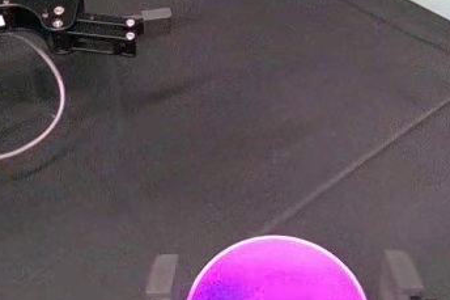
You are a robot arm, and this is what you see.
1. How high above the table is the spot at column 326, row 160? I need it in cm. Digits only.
0.0
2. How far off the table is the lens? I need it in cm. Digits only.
27.9
